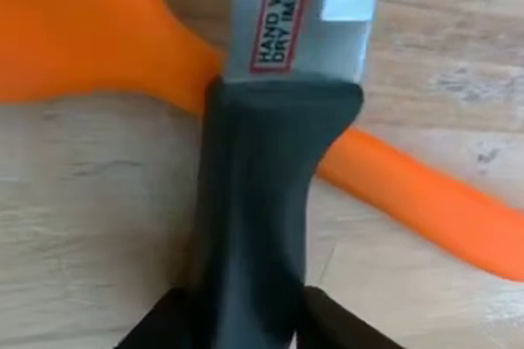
How far to the left or right of where the gripper is pointing is the orange spatula @ (39,28)? Give it in cm.
left: 3.0
What is the distance between the camera and the orange spatula @ (39,28)? Give it in cm. Number only.
6.4
Please report the distance between the fingertips and the knife @ (255,230). Give it in cm. Number only.
3.1
